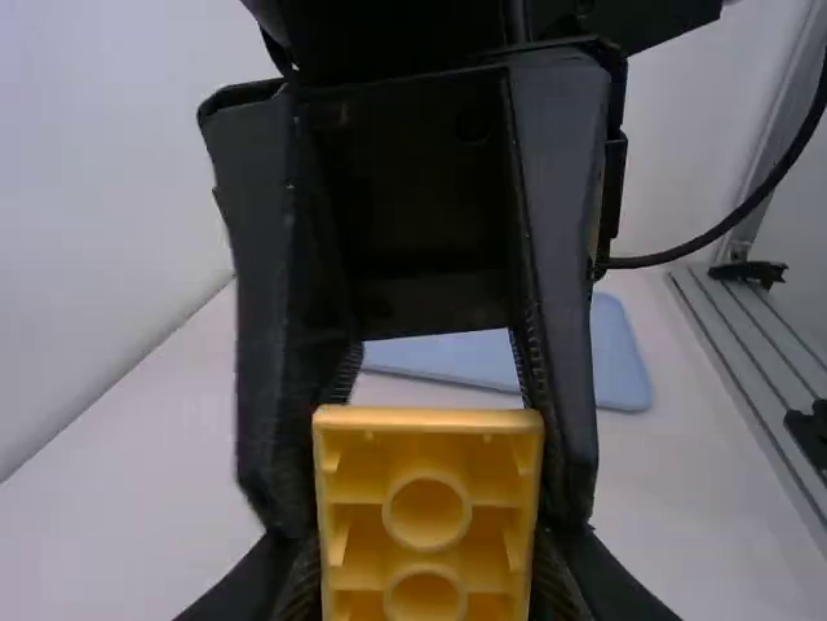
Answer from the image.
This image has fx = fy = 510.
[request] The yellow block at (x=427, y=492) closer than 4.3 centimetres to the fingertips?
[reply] yep
